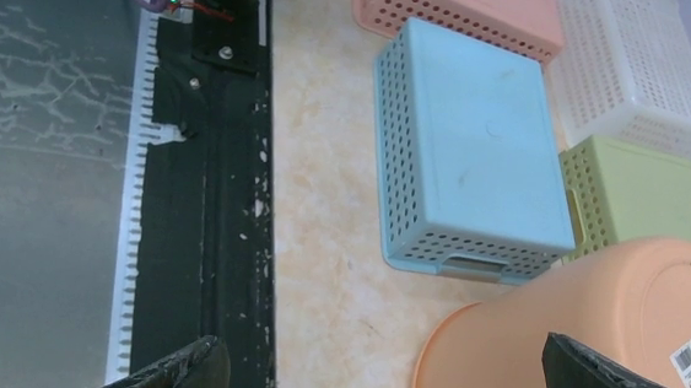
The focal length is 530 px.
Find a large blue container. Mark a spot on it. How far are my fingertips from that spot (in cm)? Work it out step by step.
Where the fingertips would meet: pixel (385, 347), depth ≈ 14.9 cm
Large blue container: pixel (476, 224), depth ≈ 53.0 cm
Ahead = object depth - fingertip depth = 53.0 - 14.9 = 38.1 cm
Right of the fingertips ≈ 8.1 cm
Down from the fingertips ≈ -7.0 cm
Total distance = √(ahead² + right² + down²) = √(38.1² + 8.1² + (-7.0)²) = 39.6 cm
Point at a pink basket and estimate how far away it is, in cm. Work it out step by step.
Position in the image: (497, 9)
Opposite edges: (355, 19), (559, 19)
Apparent size = 559 - 355 = 204 px
True size ≈ 28.4 cm
Distance = focal length · true size / apparent size = 530 · 28.4 / 204 = 73.8 cm
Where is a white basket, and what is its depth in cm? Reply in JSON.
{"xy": [625, 79], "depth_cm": 73.4}
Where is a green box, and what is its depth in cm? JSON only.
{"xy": [642, 193], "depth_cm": 67.9}
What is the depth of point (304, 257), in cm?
52.6
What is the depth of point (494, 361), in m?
0.421
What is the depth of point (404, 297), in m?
0.563
